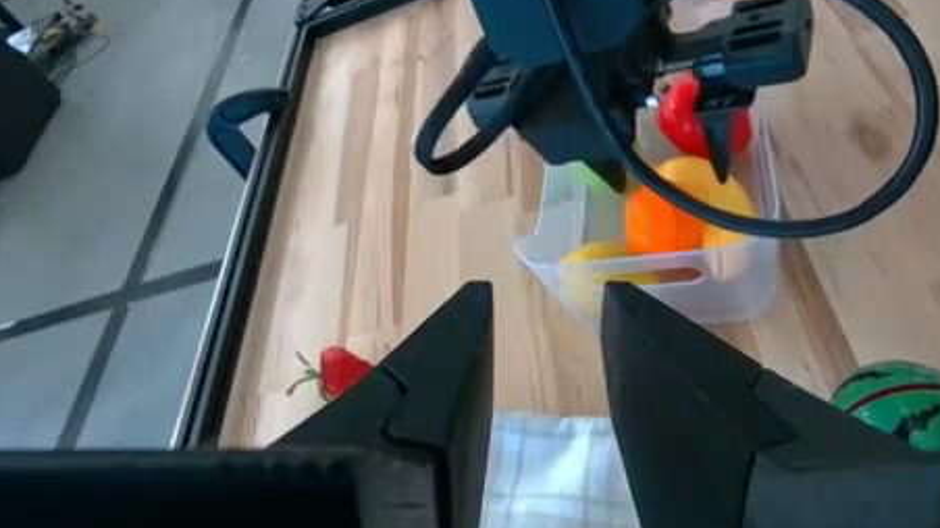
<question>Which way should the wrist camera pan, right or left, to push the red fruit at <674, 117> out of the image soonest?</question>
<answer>left</answer>
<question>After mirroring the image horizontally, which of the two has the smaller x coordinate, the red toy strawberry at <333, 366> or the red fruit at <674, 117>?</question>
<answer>the red fruit</answer>
